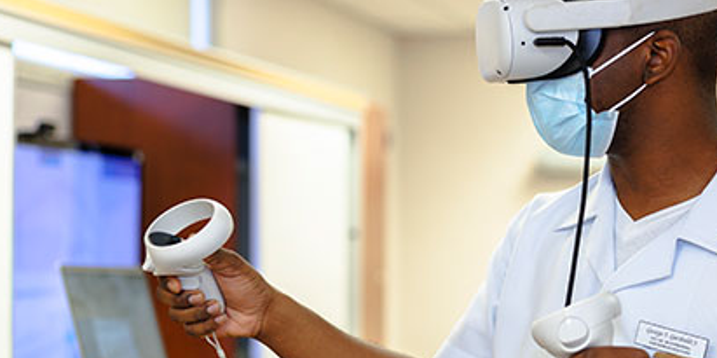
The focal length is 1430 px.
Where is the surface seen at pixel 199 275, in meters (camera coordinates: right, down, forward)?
(-0.17, 0.10, 1.56)

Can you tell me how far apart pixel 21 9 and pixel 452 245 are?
4495 mm

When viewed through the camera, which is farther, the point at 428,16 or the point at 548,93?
the point at 428,16

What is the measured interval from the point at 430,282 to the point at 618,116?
605 centimetres

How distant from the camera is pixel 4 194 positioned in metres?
3.25

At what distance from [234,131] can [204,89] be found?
43 centimetres

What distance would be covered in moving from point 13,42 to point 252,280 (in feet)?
6.11

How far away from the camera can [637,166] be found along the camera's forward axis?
1.58 metres

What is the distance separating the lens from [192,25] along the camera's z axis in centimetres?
516

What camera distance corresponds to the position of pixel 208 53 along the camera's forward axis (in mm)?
4175

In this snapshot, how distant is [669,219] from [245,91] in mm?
2982

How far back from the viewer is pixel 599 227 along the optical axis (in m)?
1.64

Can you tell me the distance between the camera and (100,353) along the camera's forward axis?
10.7 feet

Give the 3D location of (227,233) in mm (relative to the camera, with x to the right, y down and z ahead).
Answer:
(-142, 59, 1556)

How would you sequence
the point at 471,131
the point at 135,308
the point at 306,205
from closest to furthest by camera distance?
the point at 135,308
the point at 306,205
the point at 471,131

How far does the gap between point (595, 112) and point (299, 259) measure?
340 cm

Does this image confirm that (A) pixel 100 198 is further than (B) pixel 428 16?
No

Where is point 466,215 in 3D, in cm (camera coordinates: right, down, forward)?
(57, 19, 751)

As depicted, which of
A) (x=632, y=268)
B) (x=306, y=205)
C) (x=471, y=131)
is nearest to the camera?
(x=632, y=268)

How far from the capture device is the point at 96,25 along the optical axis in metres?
3.59

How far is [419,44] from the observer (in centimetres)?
764

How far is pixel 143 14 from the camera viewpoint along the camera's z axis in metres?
4.83

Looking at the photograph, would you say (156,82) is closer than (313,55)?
Yes
